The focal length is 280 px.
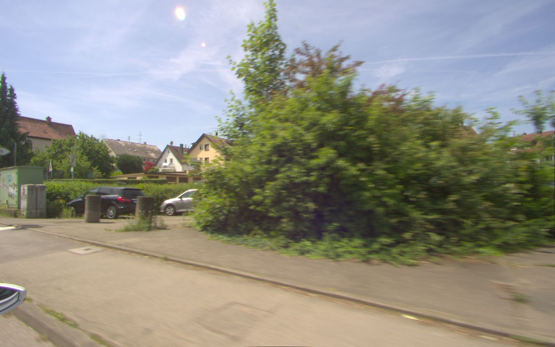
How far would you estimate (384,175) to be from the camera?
16.5ft

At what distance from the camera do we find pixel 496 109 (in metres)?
7.48

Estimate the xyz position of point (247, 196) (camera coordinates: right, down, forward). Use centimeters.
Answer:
(-76, 43, 703)

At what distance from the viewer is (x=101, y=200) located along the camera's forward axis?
10701mm

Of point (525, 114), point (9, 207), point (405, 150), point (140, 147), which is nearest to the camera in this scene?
point (405, 150)

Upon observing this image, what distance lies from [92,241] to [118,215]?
7.68 meters

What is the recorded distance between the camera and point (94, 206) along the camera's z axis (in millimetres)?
10402

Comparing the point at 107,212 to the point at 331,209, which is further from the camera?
the point at 107,212

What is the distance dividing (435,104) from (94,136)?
145 feet

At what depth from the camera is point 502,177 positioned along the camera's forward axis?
708 cm

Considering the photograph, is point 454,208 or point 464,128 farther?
point 464,128

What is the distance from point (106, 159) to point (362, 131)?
4107 centimetres

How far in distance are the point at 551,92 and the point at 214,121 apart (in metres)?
9.66

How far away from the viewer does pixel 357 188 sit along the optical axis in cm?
553

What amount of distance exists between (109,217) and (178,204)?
3.48m

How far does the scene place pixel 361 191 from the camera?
18.2 ft

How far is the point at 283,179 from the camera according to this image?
224 inches

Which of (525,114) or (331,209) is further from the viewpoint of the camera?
(525,114)

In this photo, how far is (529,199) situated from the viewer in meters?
7.52

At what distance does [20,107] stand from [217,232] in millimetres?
33837

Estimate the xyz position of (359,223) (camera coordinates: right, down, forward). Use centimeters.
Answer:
(158, 83, 551)

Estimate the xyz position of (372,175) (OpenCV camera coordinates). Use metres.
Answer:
(1.85, -0.06, 5.53)

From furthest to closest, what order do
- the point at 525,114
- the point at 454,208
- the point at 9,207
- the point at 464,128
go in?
the point at 9,207, the point at 525,114, the point at 464,128, the point at 454,208
